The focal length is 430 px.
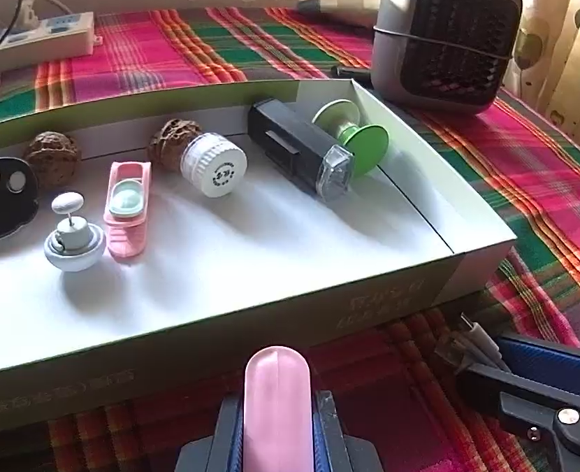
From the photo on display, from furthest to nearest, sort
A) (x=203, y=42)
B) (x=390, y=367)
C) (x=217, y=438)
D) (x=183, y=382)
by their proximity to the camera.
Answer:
1. (x=203, y=42)
2. (x=390, y=367)
3. (x=183, y=382)
4. (x=217, y=438)

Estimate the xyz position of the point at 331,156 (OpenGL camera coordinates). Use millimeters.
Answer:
(20, 38, -204)

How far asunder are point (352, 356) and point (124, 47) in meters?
0.348

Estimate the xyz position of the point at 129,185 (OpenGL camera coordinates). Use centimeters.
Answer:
(-6.6, 2.2, -17.0)

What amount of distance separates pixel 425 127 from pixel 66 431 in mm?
300

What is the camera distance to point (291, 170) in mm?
218

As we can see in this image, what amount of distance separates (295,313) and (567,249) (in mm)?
208

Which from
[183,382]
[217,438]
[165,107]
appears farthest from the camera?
[165,107]

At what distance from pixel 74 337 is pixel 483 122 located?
0.357 meters

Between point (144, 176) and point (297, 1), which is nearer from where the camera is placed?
point (144, 176)

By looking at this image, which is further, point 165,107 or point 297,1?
point 297,1

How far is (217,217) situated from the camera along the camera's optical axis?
0.197m

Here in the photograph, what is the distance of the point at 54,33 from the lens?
31.3cm

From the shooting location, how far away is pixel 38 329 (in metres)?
0.138

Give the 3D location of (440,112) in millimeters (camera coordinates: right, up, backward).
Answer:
(126, 107, -338)

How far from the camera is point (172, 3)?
489mm

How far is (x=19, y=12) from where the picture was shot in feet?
1.016

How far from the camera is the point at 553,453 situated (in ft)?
0.325

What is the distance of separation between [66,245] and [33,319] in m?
0.031

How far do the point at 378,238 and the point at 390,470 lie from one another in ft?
0.361

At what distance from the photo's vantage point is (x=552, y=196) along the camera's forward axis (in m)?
0.280

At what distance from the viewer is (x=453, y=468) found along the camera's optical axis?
127 mm

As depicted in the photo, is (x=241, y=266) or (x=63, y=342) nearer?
(x=63, y=342)
